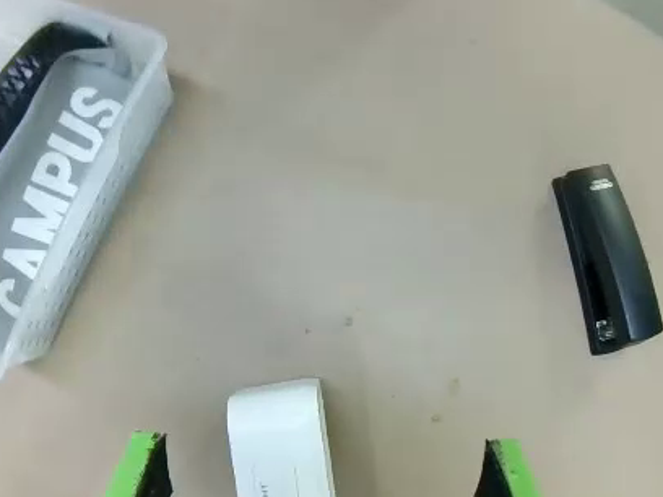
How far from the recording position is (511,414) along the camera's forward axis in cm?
33.7

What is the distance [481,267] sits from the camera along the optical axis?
35.0 centimetres

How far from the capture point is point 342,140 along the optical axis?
1.208 ft

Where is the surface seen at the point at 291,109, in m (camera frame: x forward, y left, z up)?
(0.373, 0.025, 0.089)

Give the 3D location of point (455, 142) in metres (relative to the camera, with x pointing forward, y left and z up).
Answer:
(0.364, -0.079, 0.067)

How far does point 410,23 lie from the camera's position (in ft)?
1.25

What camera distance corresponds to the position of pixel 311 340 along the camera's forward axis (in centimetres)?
34.9

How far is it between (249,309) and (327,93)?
0.15 meters

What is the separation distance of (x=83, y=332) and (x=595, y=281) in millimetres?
321

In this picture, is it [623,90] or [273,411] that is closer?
[273,411]

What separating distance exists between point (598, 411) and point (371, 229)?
0.18 meters

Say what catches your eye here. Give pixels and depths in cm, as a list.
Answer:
- block [606, 281]: 32.0 cm
- pouch [52, 190]: 33.8 cm

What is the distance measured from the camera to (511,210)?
35.5cm

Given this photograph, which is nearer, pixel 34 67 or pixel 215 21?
pixel 34 67

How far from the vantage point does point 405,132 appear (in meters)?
0.37

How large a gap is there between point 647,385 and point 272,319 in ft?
0.80

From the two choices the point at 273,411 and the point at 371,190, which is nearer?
the point at 273,411

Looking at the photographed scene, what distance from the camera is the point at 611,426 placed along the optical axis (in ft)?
1.09
